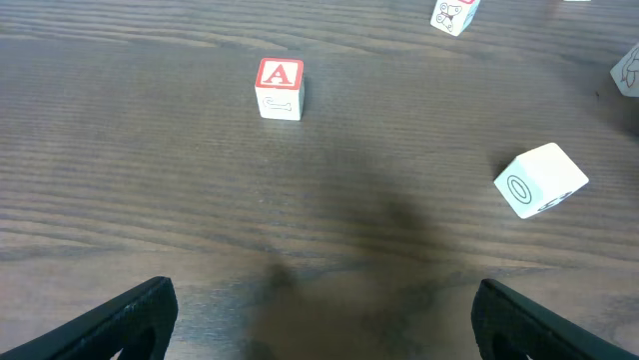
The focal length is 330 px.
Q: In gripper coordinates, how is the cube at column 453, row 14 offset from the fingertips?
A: The move is 115 millimetres right, 79 millimetres up and 245 millimetres forward.
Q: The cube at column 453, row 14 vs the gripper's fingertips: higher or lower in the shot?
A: The cube at column 453, row 14 is higher in the shot.
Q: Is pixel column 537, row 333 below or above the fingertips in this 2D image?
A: Pixel column 537, row 333 appears below the fingertips in the 2D image.
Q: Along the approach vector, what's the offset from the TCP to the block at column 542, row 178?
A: 94 millimetres more.
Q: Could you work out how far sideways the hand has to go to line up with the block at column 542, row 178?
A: 126 millimetres right.
